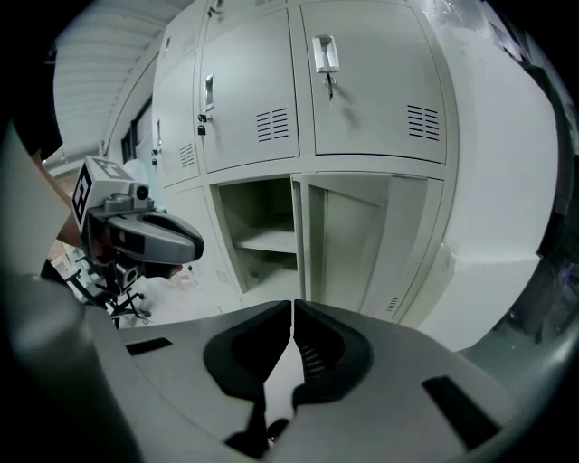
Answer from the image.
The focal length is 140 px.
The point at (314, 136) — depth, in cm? From the viewpoint of this photo, the point at (314, 136) is 22.8 centimeters away.
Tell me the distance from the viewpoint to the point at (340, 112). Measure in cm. The point at (340, 112) appears at a camera distance of 19.6 centimeters.
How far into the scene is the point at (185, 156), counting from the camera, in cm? The photo places the point at (185, 156) at a depth of 33.1 centimeters.
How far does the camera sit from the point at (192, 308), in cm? The distance between the lens and the point at (192, 308) is 99.3 centimeters.
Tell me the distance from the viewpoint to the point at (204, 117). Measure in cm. In camera coordinates, the point at (204, 117) has a depth of 24.7 centimeters.
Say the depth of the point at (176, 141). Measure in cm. Seen from the camera, the point at (176, 141) lies at a depth of 31.7 centimeters.
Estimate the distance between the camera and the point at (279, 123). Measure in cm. The range from the camera to the point at (279, 123) is 23.4 centimeters.
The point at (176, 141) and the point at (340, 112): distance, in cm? As the crow flies, the point at (176, 141) to the point at (340, 112) is 48.2 centimeters.
